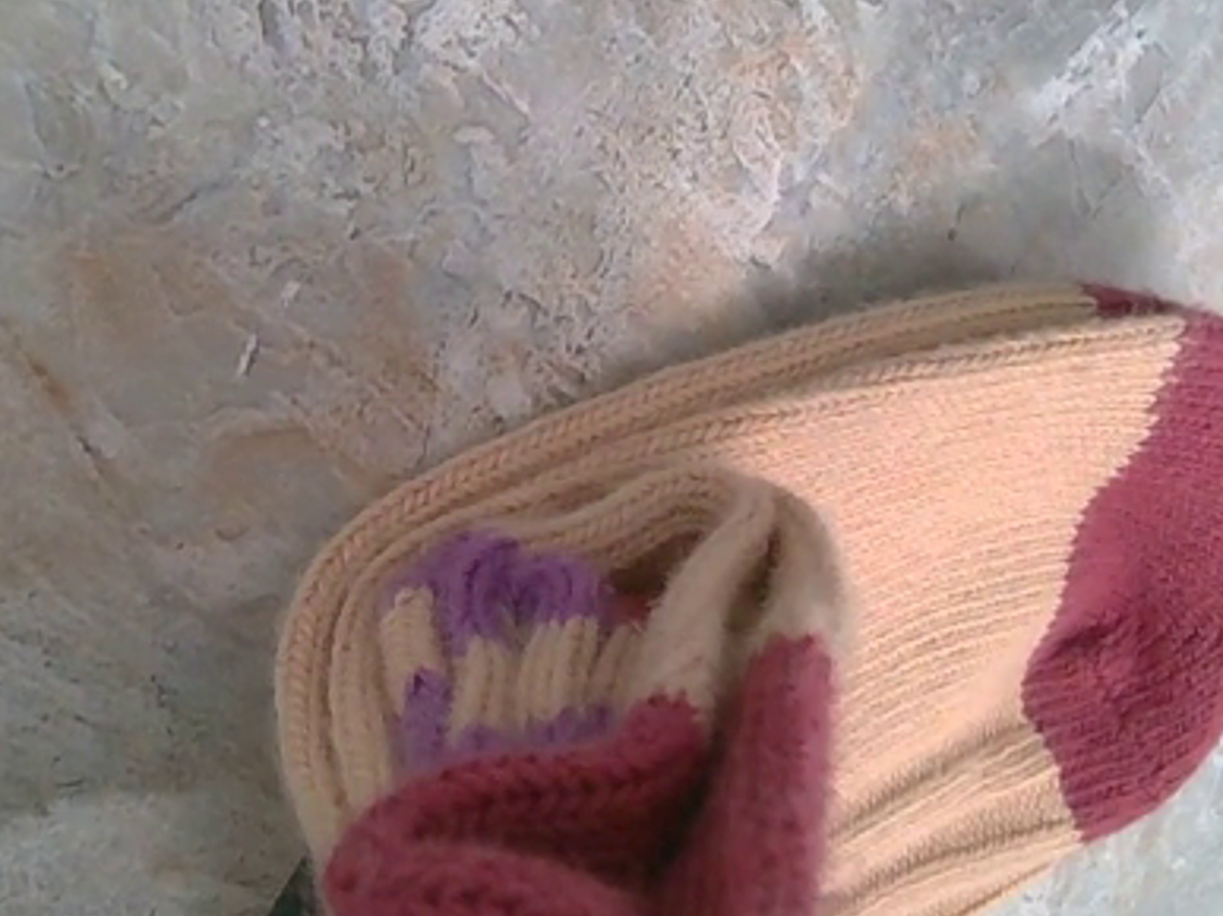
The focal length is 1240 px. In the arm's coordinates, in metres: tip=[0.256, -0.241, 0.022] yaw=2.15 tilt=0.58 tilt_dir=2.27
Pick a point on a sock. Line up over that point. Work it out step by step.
Sock: at (914, 538)
Spot straight below the gripper: (410, 697)
Offset right in the image ≈ 0.050 m
Offset up in the image ≈ 0.005 m
Image right, in the arm's axes = (cos(yaw), sin(yaw)) = (cos(2.15), sin(2.15)) = (-0.547, 0.837)
Image up, in the arm's axes = (-sin(yaw), cos(yaw)) = (-0.837, -0.547)
Move = offset right · image right + offset up · image up = 0.050 · (-0.547, 0.837) + 0.005 · (-0.837, -0.547) = (-0.032, 0.039) m
Target = tip + move = (0.256, -0.241) + (-0.032, 0.039) = (0.224, -0.202) m
Distance to move = √((-0.032)² + 0.039²) = 0.050 m
Lined up before the move (within 0.02 m)? 0.050 ≥ 0.02, so no
